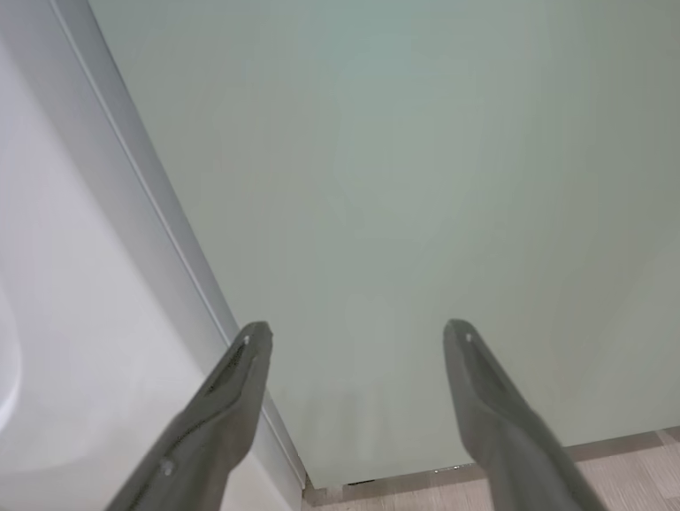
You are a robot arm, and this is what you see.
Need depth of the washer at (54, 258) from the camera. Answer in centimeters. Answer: about 24.8 cm
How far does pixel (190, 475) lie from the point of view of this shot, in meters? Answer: about 0.066 m
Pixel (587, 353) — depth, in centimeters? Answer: about 34.3 cm
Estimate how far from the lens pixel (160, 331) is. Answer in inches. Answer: about 11.1 in
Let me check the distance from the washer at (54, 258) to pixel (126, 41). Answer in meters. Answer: about 0.124 m
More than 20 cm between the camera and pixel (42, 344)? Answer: yes
